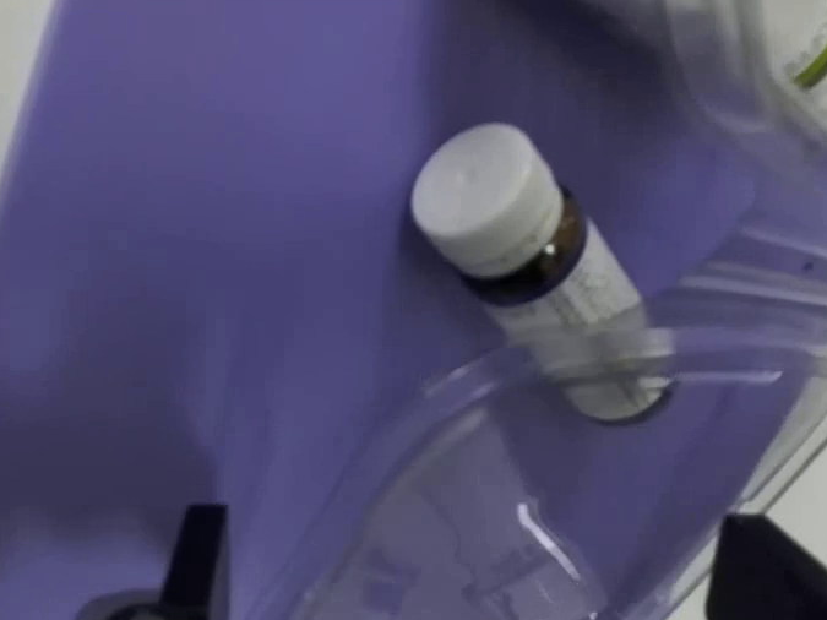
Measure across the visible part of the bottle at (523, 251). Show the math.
Physical size ≈ 2.3 cm
Edge pixels: (472, 290), (580, 209)
Apparent size = √((580 - 472)² + (290 - 209)²) = 135 px
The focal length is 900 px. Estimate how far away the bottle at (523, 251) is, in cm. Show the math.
Distance = focal length × physical size / apparent size = 900 × 2.3 / 135 = 15.3 cm
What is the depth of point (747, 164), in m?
0.206
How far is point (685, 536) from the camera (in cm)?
29.0
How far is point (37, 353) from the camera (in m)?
0.134
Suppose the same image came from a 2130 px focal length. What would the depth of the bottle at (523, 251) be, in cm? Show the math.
Distance = focal length × physical size / apparent size = 2130 × 2.3 / 135 = 36.3 cm
